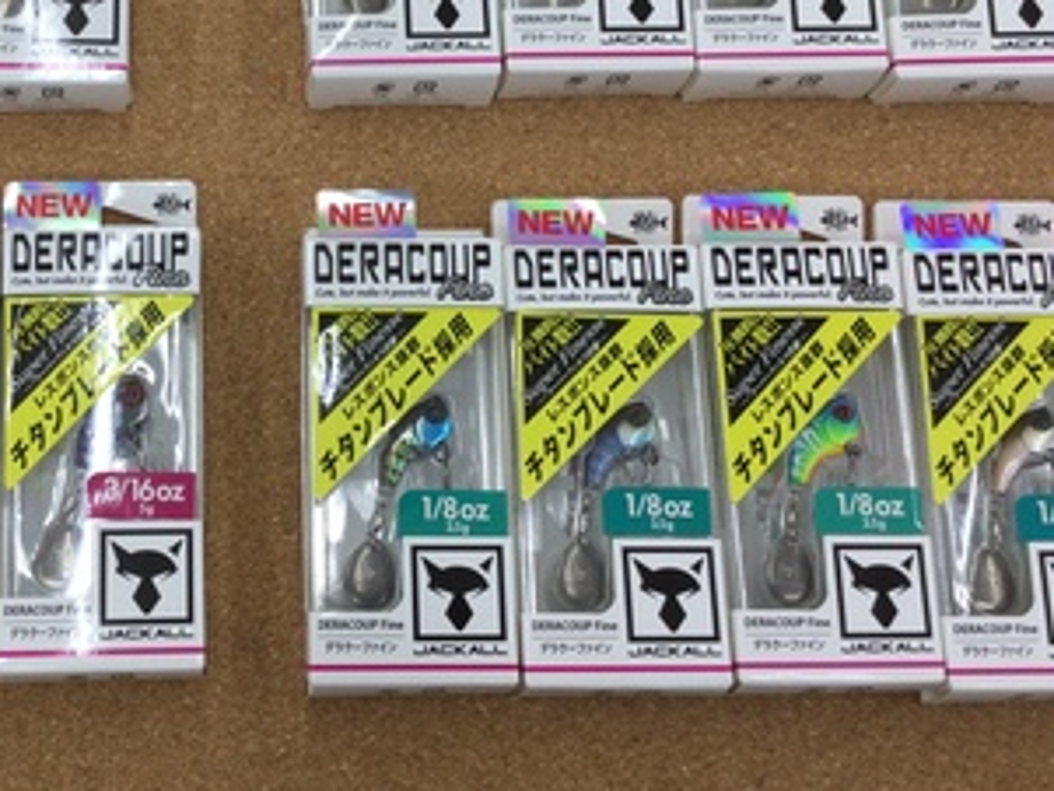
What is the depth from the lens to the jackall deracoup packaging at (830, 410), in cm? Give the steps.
Edge pixels: (784, 191), (843, 690)
Real size across the line of sight: about 12.7 cm
Size in the image = sqrt((843 - 784)^2 + (690 - 191)^2) = 502 px
Focal length: about 1880 px
Depth = focal length * real size / size in the image = 1880 * 12.7 / 502 = 47.6 cm
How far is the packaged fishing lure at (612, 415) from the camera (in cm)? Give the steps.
Edge pixels: (599, 198), (627, 691)
Real size across the line of sight: about 12.4 cm
Size in the image = sqrt((627 - 599)^2 + (691 - 198)^2) = 494 px
Depth = focal length * real size / size in the image = 1880 * 12.4 / 494 = 47.2 cm
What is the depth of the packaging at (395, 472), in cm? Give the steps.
Edge pixels: (401, 198), (414, 691)
Real size across the line of sight: about 12.4 cm
Size in the image = sqrt((414 - 401)^2 + (691 - 198)^2) = 493 px
Depth = focal length * real size / size in the image = 1880 * 12.4 / 493 = 47.3 cm
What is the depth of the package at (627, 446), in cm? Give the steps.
Edge pixels: (599, 198), (627, 691)
Real size across the line of sight: about 12.4 cm
Size in the image = sqrt((627 - 599)^2 + (691 - 198)^2) = 494 px
Depth = focal length * real size / size in the image = 1880 * 12.4 / 494 = 47.2 cm
